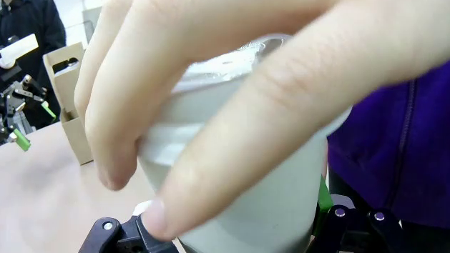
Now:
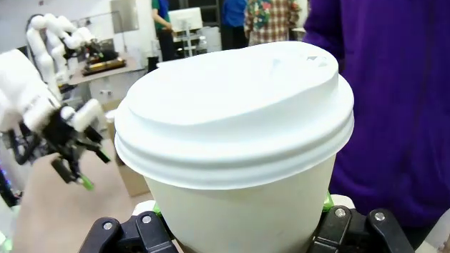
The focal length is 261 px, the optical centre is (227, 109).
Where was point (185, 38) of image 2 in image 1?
hidden
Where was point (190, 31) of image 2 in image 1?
hidden
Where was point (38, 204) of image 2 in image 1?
out of view
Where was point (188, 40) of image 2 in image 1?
hidden
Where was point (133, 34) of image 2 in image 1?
hidden
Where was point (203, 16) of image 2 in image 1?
hidden
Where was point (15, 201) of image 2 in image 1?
out of view
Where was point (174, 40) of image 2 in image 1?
hidden
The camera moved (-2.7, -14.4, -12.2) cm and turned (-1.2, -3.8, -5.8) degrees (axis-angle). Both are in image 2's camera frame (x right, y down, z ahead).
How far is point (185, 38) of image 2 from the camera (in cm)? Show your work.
Match in image 1: hidden, so can't triangulate
Estimated depth ≈ 496.7 cm
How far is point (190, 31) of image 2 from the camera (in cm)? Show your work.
Match in image 1: hidden, so can't triangulate
Estimated depth ≈ 513.0 cm
